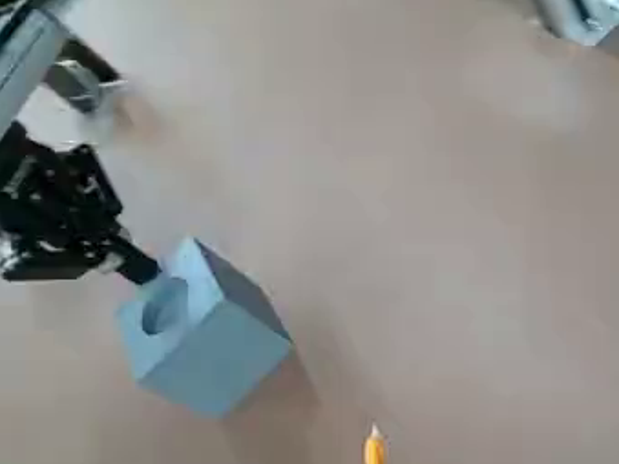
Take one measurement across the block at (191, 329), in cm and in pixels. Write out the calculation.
Physical span: about 11.5 cm
Edges: (144, 285), (254, 387)
Span in pixels = sqrt((254 - 144)^2 + (387 - 285)^2) = 150 px
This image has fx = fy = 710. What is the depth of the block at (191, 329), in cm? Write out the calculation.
Distance = focal length * physical span / span in pixels = 710 * 11.5 / 150 = 54.4 cm
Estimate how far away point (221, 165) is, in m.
0.755
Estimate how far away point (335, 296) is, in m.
0.552
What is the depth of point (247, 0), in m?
0.930
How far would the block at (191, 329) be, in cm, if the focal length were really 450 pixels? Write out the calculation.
Distance = focal length * physical span / span in pixels = 450 * 11.5 / 150 = 34.5 cm
